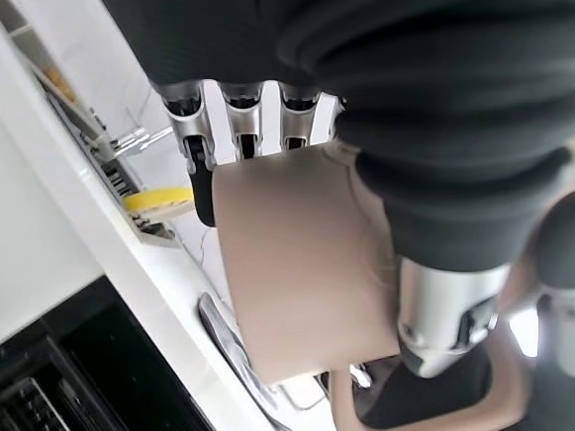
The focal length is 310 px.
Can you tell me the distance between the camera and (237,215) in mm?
103

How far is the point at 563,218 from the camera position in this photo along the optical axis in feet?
0.286

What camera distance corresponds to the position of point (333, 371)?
0.360 feet

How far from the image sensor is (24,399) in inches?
15.37

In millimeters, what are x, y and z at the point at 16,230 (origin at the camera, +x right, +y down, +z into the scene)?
(-357, 21, 413)

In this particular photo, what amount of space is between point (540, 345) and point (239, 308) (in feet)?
0.307

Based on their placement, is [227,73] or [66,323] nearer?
[227,73]

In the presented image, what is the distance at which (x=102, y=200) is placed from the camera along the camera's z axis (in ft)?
1.357

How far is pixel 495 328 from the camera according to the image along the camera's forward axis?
0.097 m

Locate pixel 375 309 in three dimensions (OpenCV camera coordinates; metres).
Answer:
(0.030, 0.032, 0.103)

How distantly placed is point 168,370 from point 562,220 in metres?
0.465

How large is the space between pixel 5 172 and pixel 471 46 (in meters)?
0.546

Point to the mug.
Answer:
(296, 263)

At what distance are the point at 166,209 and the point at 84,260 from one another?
23.7 centimetres

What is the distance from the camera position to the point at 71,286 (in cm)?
41.6

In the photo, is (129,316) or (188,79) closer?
(188,79)

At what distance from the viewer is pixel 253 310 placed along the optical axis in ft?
0.329

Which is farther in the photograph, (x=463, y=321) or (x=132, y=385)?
(x=132, y=385)
